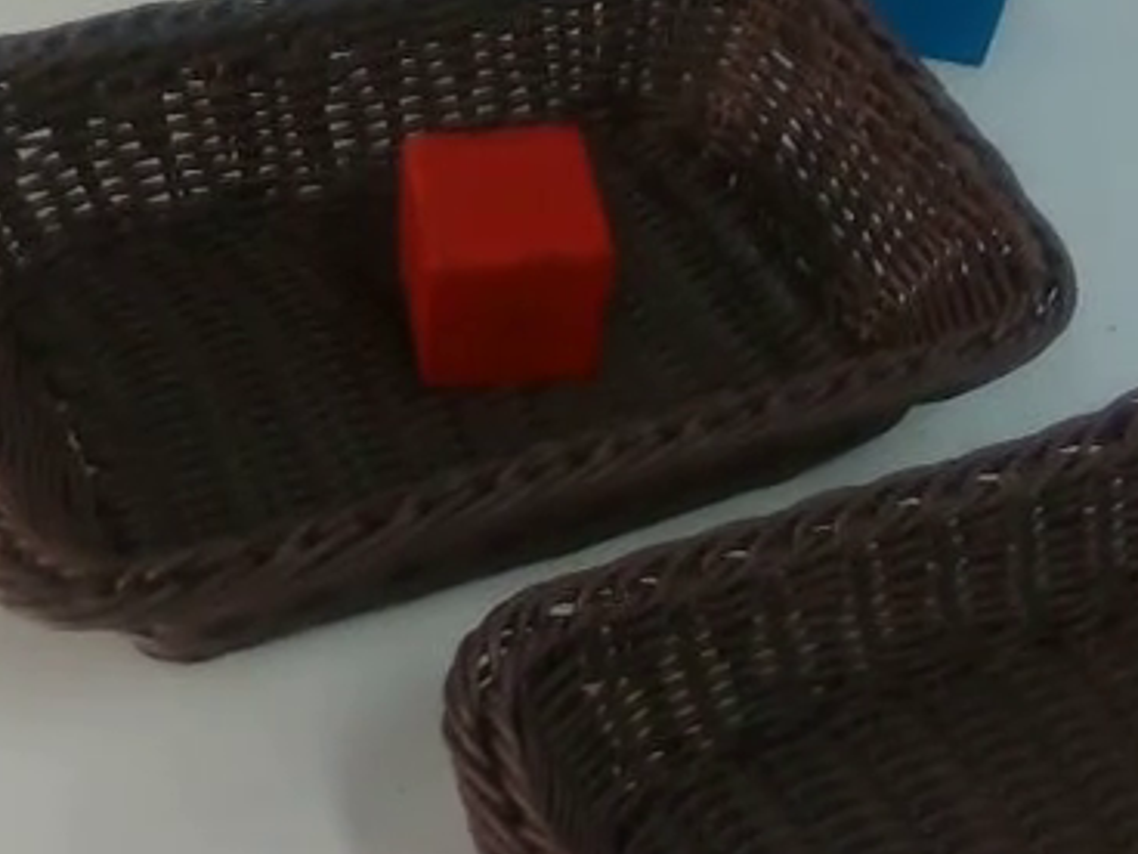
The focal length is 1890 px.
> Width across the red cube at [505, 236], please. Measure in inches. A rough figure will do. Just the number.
2
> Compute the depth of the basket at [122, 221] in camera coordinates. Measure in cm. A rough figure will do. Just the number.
55
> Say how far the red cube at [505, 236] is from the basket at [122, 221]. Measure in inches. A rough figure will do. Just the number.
5
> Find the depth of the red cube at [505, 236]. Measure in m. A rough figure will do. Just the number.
0.49
